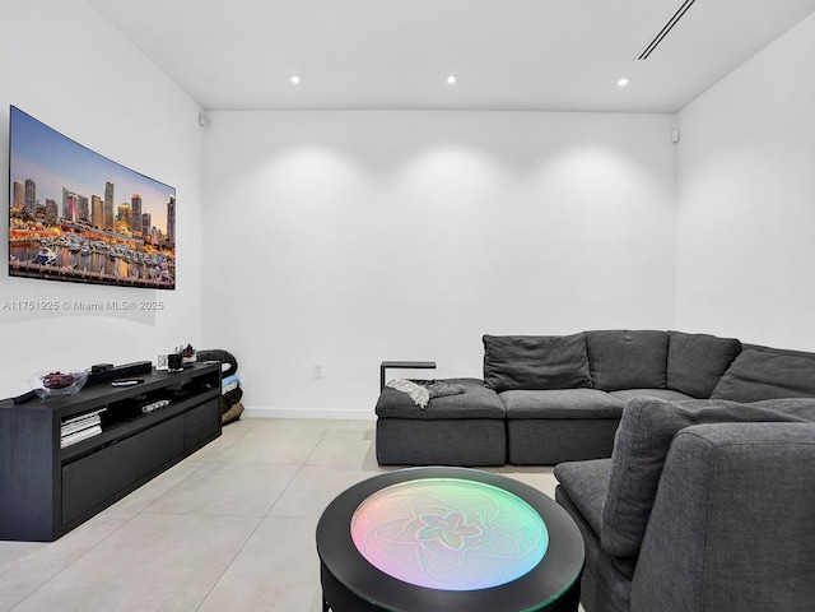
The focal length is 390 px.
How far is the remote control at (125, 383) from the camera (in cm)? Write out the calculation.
Edge pixels: (111, 384), (144, 381)
Real size parallel to the image plane ≈ 21.4 cm
Apparent size = sqrt((144 - 111)^2 + (384 - 381)^2) = 33 px
Distance = focal length * real size / apparent size = 390 * 21.4 / 33 = 252.9 cm
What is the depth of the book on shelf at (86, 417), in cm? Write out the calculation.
Edge pixels: (61, 423), (106, 409)
Real size parallel to the image plane ≈ 25.8 cm
Apparent size = sqrt((106 - 61)^2 + (423 - 409)^2) = 47 px
Distance = focal length * real size / apparent size = 390 * 25.8 / 47 = 214.1 cm
